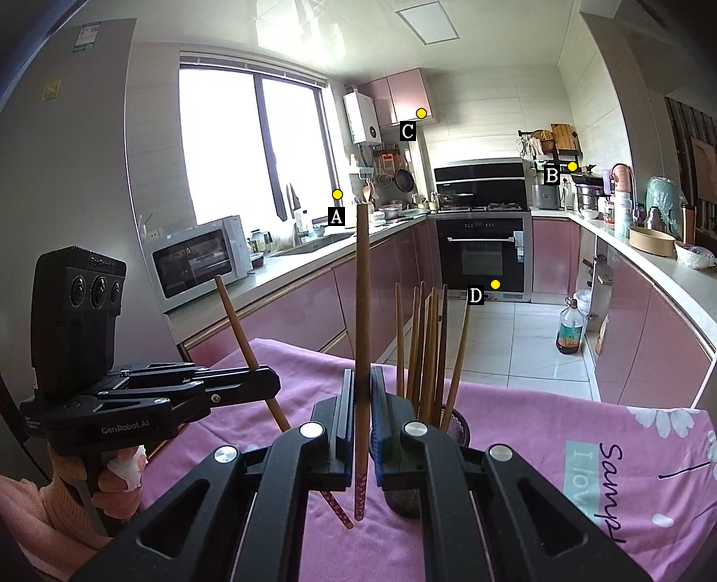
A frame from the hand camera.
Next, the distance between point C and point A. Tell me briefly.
The segment joining point C and point A has a length of 115 cm.
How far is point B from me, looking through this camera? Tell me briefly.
From where the picture was taken, point B is about 170 cm away.
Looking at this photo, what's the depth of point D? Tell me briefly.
The depth of point D is 215 cm.
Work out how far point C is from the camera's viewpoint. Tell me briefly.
Measured from the camera, point C is 205 cm away.
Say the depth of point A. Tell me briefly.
Point A appears at a camera distance of 232 cm.
